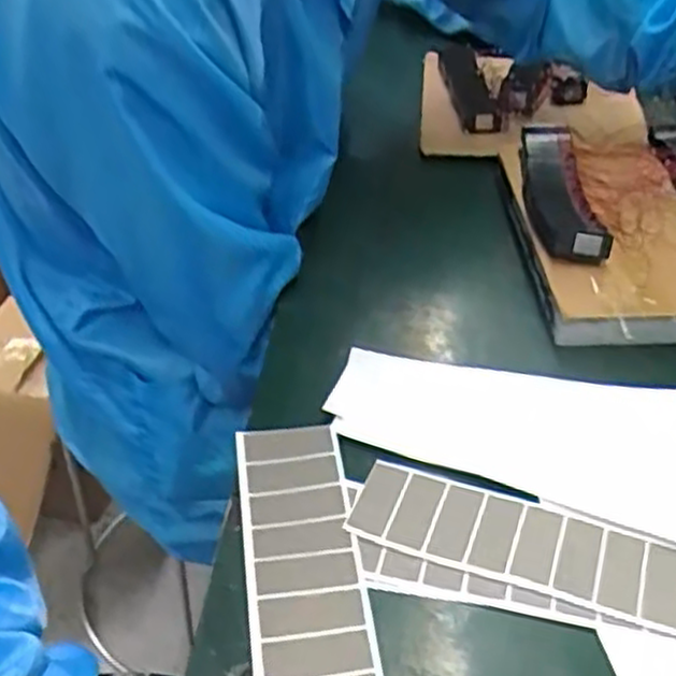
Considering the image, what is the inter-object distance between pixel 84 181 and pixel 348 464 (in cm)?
24.9

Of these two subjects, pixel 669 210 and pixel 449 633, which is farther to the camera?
pixel 669 210

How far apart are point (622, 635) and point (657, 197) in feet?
1.239

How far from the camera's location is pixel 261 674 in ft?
1.157

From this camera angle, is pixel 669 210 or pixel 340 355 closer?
pixel 340 355

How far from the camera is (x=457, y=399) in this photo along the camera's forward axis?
20.98 inches

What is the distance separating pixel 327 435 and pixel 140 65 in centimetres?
22.5

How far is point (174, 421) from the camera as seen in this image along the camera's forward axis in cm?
71.3

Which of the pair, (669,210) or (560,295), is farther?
(669,210)

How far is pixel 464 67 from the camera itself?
0.917m

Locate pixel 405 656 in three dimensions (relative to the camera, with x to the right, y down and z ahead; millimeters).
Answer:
(31, 146, 360)

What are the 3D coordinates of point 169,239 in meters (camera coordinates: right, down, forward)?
(-0.106, -0.062, 0.519)

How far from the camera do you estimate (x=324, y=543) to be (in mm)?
406

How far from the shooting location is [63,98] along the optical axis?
487 millimetres

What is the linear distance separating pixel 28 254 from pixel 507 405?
416 mm

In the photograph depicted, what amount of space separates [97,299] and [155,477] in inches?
7.12

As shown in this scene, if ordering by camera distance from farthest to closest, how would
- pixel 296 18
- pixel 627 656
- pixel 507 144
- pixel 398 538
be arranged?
pixel 507 144, pixel 296 18, pixel 398 538, pixel 627 656

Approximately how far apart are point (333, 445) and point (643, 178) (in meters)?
0.355

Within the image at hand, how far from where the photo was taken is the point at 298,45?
545mm

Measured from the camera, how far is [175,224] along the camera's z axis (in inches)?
19.95

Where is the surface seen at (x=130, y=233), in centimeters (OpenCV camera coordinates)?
(-13.3, -6.6, 53.2)

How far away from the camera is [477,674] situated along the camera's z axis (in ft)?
1.158

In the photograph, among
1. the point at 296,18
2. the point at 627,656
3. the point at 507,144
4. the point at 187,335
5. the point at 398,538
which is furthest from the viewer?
the point at 507,144
